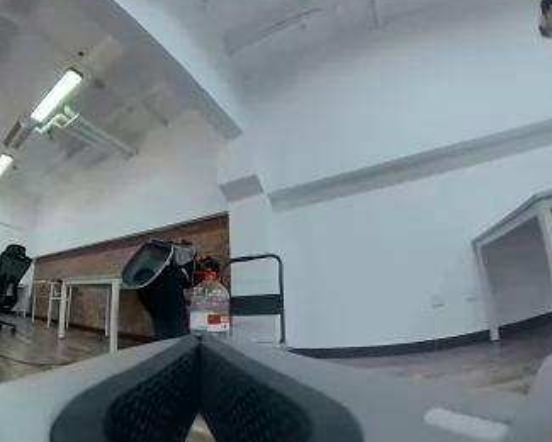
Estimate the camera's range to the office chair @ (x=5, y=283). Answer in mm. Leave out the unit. 7178
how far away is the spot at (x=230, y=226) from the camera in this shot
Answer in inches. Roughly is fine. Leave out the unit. 370
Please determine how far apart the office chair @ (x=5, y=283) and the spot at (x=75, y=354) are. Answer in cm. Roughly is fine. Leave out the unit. 582
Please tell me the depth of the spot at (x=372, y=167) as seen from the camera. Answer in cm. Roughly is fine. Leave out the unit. 825
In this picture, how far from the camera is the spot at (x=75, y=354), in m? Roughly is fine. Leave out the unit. 6.01
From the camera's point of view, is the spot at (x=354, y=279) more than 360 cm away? Yes
